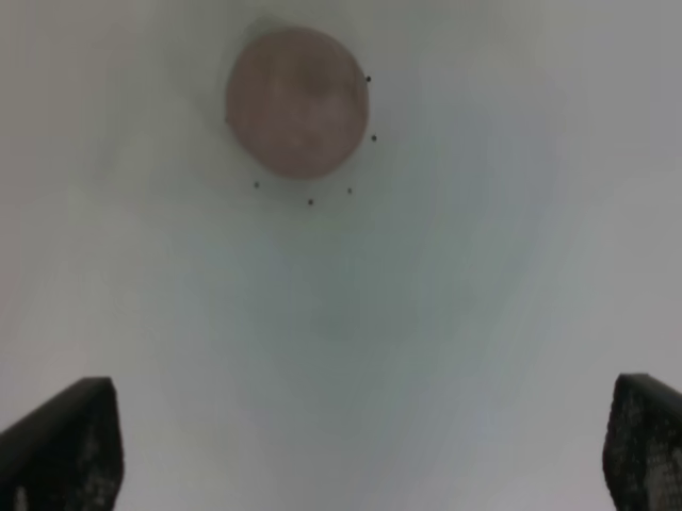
Is the peach at x=296, y=101 more than 40 millimeters wide, edge to edge? Answer yes or no.
Yes.
What's the range from the camera to the peach at x=296, y=101 (millimetres)? A rough figure will do.
Estimated at 285 millimeters.
